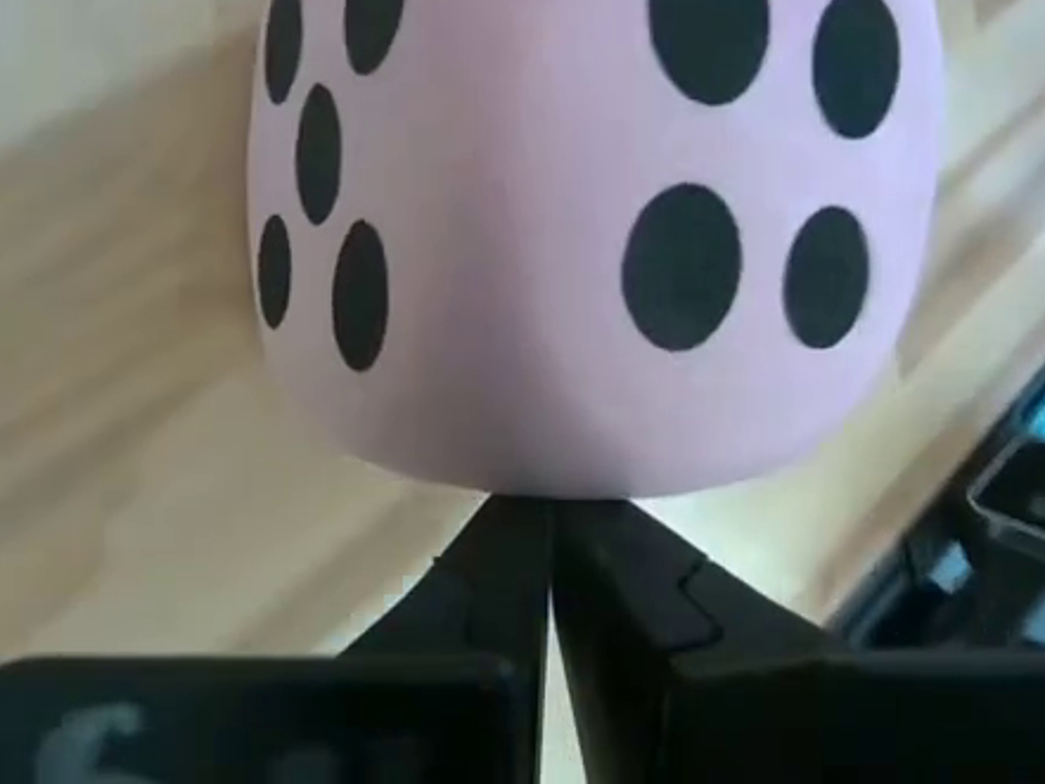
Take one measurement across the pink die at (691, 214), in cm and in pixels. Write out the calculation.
True size ≈ 9.8 cm
Edge pixels: (252, 214), (930, 214)
Size in the image = 930 - 252 = 678 px
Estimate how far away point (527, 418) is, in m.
0.080
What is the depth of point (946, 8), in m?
0.231
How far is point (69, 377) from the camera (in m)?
0.124
